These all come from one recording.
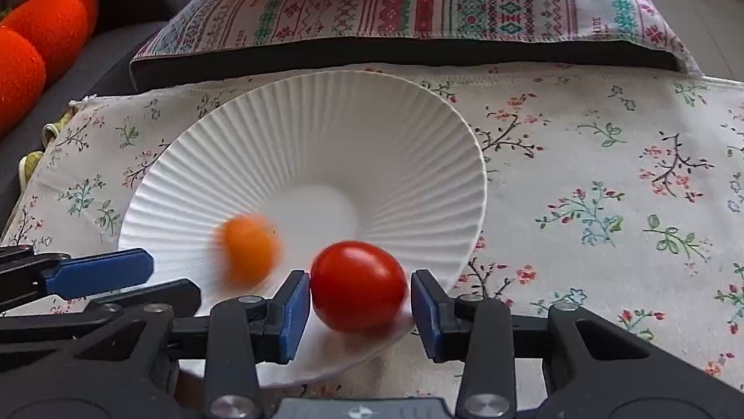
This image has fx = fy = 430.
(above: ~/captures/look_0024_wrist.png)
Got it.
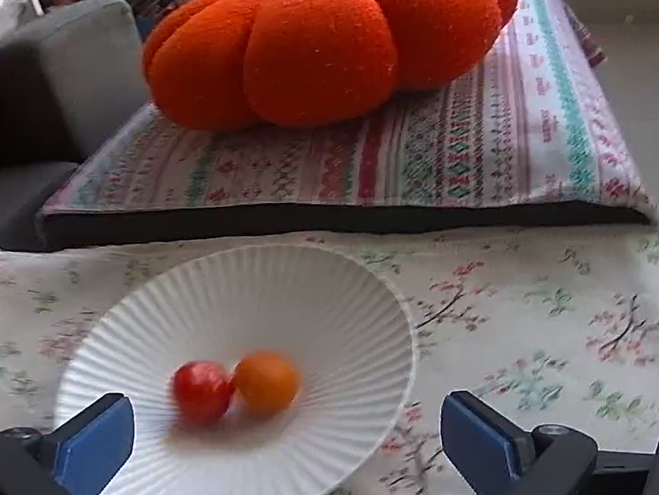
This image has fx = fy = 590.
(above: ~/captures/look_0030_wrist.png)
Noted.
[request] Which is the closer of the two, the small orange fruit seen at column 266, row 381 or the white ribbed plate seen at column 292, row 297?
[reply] The nearer one is the small orange fruit.
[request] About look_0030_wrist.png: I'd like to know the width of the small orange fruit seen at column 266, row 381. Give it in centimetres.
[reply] About 3.7 cm.
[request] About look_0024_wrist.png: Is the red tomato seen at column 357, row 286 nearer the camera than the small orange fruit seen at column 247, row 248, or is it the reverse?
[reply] Closer: the red tomato
